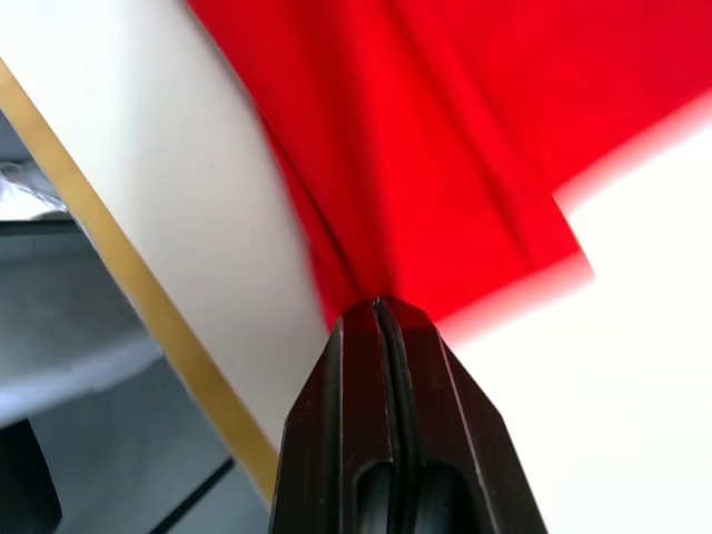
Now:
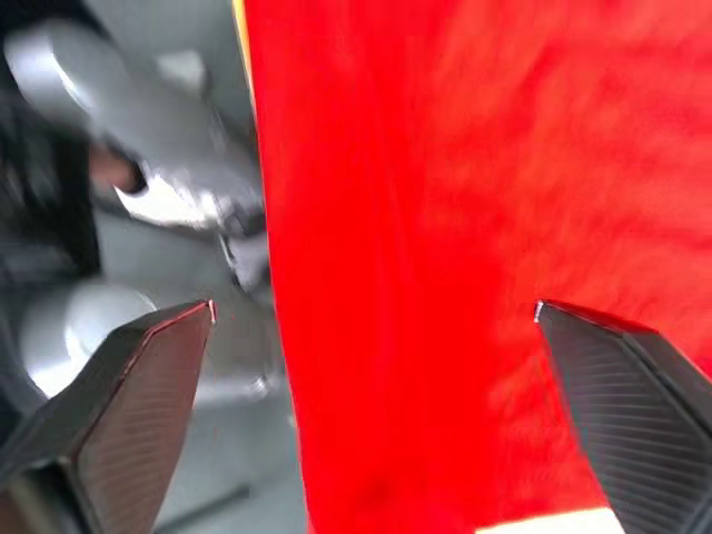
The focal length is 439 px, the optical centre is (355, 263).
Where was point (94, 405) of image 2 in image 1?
on the gripper
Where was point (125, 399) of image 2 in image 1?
on the gripper
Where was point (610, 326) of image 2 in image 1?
on the gripper
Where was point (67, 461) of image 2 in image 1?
on the gripper
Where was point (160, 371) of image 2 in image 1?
on the gripper
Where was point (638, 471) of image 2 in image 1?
on the gripper
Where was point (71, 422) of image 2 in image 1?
on the gripper
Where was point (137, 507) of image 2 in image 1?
on the gripper
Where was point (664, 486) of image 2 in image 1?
on the gripper
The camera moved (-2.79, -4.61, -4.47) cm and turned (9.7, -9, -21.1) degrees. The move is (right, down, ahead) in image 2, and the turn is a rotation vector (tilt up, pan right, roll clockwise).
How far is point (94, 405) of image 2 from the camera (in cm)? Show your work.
In image 1: it moves with the camera, so can't triangulate
Depth: about 6.0 cm
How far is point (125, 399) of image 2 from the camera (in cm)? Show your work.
In image 1: it moves with the camera, so can't triangulate
Depth: about 6.5 cm
